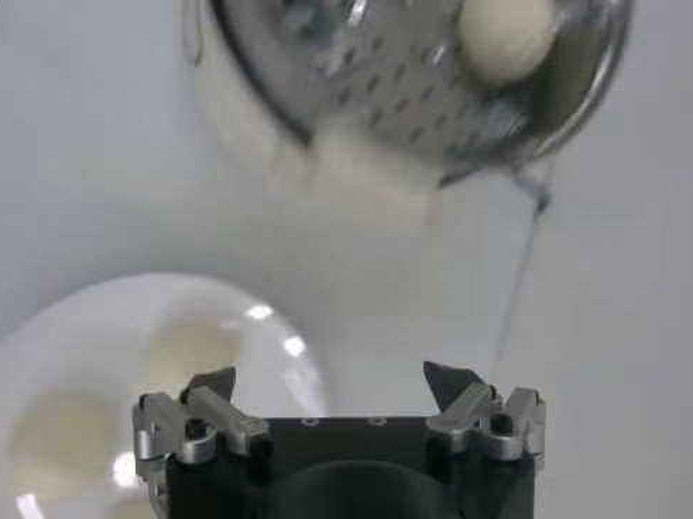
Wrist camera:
Distance of the surface at 688,425 from the lens? Roughly is fine. 672mm
Tell me the distance between the camera and the surface at 566,456. Roughly is fine. 562mm
Give me the range from the camera to the surface at 131,51. Roughly is fine. 399mm
What is the distance between the camera and the surface at 116,244? Roughly is fine. 392mm
how far is the surface at 216,246 from the surface at 517,138 in real life
Roughly is fine. 272mm
